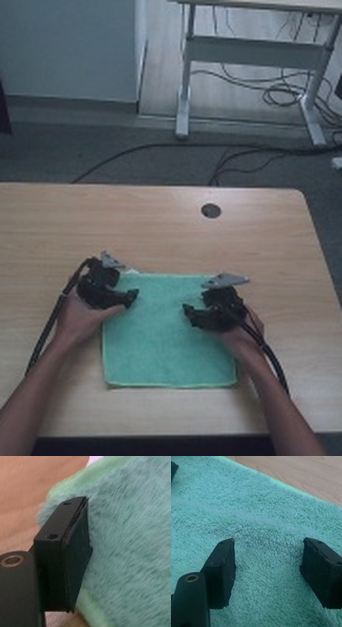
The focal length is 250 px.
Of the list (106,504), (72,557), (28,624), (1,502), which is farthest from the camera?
(1,502)

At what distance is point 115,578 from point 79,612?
1.7cm

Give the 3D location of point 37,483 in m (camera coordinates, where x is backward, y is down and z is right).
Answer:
(-0.126, -0.028, -0.022)

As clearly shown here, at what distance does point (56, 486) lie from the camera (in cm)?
12.0

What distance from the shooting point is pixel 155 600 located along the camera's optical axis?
3.49 inches

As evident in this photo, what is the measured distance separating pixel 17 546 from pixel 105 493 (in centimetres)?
4.4

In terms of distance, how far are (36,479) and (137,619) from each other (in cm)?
8.0

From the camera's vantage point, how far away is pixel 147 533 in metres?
0.10

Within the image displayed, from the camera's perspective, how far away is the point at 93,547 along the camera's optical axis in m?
0.10

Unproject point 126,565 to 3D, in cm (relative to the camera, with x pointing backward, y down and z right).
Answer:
(-9.5, 0.9, 1.6)

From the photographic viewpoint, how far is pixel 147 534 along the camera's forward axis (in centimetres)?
9.7

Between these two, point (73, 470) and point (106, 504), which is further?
point (73, 470)

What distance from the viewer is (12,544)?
11.7cm

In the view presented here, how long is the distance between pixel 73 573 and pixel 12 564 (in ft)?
0.06

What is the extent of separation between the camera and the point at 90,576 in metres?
0.10

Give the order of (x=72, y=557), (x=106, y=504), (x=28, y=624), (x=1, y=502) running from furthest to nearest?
(x=1, y=502)
(x=106, y=504)
(x=72, y=557)
(x=28, y=624)

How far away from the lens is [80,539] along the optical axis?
8.8 centimetres

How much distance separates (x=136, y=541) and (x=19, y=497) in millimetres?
61

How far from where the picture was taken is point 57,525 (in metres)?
0.08

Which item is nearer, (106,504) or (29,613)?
(29,613)

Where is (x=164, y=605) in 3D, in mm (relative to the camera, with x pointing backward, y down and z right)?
(-88, 23, 28)

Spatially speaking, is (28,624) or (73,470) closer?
(28,624)
